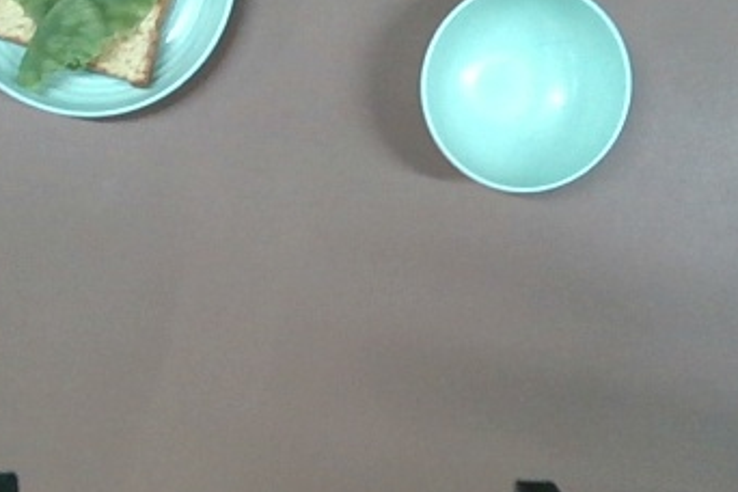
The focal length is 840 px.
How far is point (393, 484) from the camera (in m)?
0.617
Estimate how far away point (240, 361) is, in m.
0.605
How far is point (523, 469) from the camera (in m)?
0.618
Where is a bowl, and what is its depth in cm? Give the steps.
Pixel: (525, 83)
Opposite edges: (421, 85), (631, 85)
Span in pixels = 631 - 421 = 210 px
Actual span ≈ 13.6 cm
Distance from the camera = focal length × actual span / span in pixels = 840 × 13.6 / 210 = 54.4 cm
